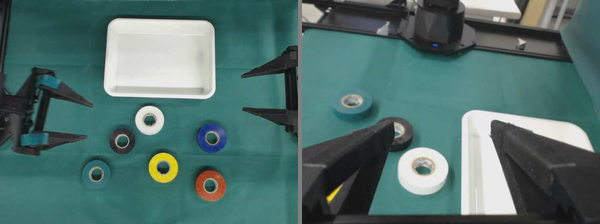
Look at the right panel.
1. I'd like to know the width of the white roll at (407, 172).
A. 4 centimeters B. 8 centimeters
B
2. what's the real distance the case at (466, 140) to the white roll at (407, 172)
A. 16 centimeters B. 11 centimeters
B
